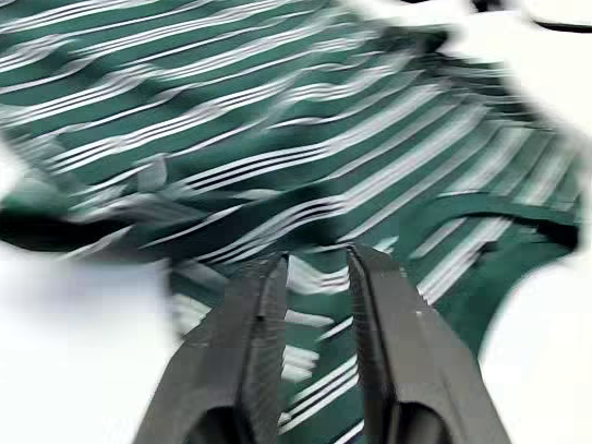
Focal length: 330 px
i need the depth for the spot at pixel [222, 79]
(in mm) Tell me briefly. Approximately 247mm.
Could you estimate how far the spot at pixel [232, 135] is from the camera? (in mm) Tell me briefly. Depth: 209mm.
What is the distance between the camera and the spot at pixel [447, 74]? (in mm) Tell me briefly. Roughly 319mm from the viewpoint.
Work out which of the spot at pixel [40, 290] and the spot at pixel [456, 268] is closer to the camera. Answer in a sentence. The spot at pixel [40, 290] sits closer.
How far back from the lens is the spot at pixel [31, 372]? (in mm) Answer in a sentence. It's about 128mm away.
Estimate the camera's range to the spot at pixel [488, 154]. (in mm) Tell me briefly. About 271mm.
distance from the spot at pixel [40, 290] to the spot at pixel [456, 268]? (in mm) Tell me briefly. Just about 223mm.
